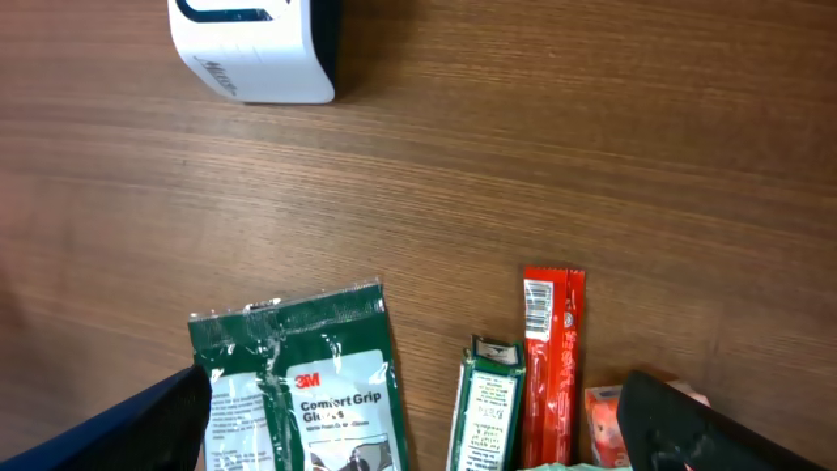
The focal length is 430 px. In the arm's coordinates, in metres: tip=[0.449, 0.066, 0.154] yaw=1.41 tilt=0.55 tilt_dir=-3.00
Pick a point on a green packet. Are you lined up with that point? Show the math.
Green packet: at (294, 357)
Where the gripper would land: (464, 318)
Gap right in the image: about -0.108 m
Gap up in the image: about -0.029 m
Image right, in the arm's axes = (cos(yaw), sin(yaw)) = (cos(1.41), sin(1.41)) = (0.160, 0.987)
Image up, in the arm's axes = (-sin(yaw), cos(yaw)) = (-0.987, 0.160)
Move = gap right * image right + gap up * image up = -0.108 * (0.160, 0.987) + (-0.029) * (-0.987, 0.160) = (0.011, -0.111) m
New position = tip + move = (0.449, 0.066) + (0.011, -0.111) = (0.460, -0.045) m
Length of the move = sqrt(0.011^2 + (-0.111)^2) = 0.112 m
Lined up (within 0.02 m)? 0.112 >= 0.02, so no
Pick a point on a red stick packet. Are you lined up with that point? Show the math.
Red stick packet: at (553, 285)
Where the gripper would land: (464, 318)
Gap right in the image: about 0.050 m
Gap up in the image: about 0.020 m
Image right, in the arm's axes = (cos(yaw), sin(yaw)) = (cos(1.41), sin(1.41)) = (0.160, 0.987)
Image up, in the arm's axes = (-sin(yaw), cos(yaw)) = (-0.987, 0.160)
Move = gap right * image right + gap up * image up = 0.050 * (0.160, 0.987) + 0.020 * (-0.987, 0.160) = (-0.012, 0.053) m
New position = tip + move = (0.449, 0.066) + (-0.012, 0.053) = (0.437, 0.119) m
Length of the move = sqrt((-0.012)^2 + 0.053^2) = 0.054 m
Lined up (within 0.02 m)? 0.054 >= 0.02, so no
